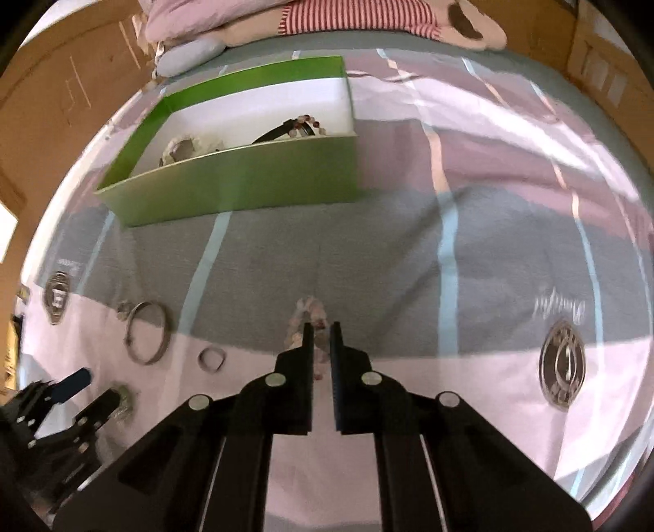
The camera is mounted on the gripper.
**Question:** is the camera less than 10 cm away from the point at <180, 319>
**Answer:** Nope.

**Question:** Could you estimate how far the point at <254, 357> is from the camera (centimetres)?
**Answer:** About 16.7 cm.

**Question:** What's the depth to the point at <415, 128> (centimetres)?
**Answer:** About 25.2 cm.

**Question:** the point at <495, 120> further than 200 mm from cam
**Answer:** Yep.

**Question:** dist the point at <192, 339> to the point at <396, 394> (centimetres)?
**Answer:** About 16.7 cm.

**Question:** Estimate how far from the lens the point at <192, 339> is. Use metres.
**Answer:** About 0.176 m.

